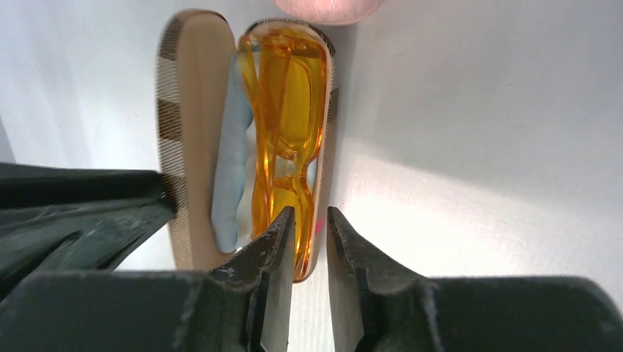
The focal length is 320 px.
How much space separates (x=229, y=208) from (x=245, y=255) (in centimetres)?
10.0

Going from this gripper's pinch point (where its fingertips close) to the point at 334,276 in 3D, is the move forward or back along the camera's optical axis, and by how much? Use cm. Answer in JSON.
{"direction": "back", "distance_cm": 4.7}

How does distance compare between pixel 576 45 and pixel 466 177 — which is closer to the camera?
pixel 576 45

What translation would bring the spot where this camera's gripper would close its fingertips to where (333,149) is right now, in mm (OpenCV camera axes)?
(12, -32, 28)

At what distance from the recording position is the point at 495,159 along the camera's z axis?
0.14m

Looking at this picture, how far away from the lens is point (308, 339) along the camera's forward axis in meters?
0.25

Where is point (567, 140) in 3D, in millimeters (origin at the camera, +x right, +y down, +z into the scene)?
(99, -14, 122)

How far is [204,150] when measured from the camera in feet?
0.50

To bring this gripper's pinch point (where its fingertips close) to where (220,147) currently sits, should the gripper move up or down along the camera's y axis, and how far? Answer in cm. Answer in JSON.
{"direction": "up", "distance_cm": 3.2}

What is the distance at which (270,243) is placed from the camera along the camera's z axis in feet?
0.32

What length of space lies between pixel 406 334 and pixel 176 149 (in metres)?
0.12

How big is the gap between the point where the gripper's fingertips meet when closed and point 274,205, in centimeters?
3.7

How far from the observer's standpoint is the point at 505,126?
0.13 metres

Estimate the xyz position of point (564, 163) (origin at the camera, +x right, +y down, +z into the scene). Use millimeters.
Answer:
(100, -5, 125)

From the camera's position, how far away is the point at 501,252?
5.88 inches

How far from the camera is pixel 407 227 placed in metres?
0.17

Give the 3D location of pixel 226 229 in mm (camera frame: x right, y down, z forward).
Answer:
(-52, 32, 188)

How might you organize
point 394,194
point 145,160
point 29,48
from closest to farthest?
point 394,194
point 145,160
point 29,48

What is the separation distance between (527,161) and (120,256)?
183mm

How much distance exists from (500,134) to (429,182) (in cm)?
3.9

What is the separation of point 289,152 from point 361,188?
4.5 cm

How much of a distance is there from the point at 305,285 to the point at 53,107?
0.37 meters

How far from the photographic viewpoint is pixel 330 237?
0.11 m

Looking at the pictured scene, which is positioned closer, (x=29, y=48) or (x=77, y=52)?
(x=77, y=52)

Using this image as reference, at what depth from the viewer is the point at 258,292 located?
5.4 cm

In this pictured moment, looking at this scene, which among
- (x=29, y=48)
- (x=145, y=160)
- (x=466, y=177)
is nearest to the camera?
(x=466, y=177)

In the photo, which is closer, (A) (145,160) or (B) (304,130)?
(B) (304,130)
